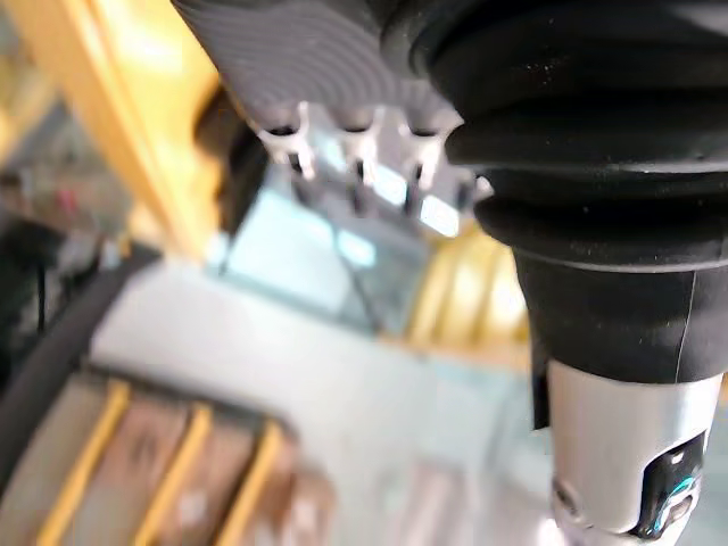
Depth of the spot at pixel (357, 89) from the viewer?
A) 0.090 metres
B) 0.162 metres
A) 0.090 metres
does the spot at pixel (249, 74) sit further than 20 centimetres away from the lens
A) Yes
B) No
B) No
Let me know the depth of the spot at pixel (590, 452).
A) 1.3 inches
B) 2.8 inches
B) 2.8 inches
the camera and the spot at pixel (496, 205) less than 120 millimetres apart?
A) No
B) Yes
B) Yes
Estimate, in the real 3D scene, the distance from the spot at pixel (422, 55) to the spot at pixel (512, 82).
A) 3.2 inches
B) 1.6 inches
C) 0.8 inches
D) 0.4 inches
C) 0.8 inches
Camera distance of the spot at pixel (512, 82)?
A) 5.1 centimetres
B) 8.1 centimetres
A) 5.1 centimetres
